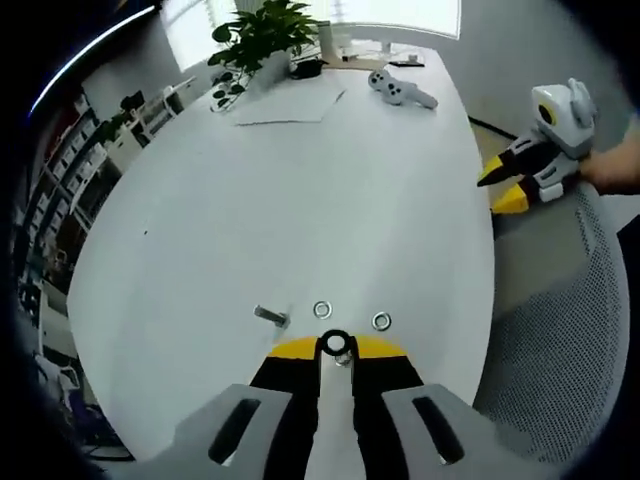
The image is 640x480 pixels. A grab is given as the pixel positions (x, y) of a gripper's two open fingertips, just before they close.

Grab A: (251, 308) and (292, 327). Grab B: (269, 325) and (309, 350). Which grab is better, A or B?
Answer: A

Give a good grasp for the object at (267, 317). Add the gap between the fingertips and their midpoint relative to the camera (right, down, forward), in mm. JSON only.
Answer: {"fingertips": [[264, 332], [277, 300]], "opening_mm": 34, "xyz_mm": [-57, 69, 186]}

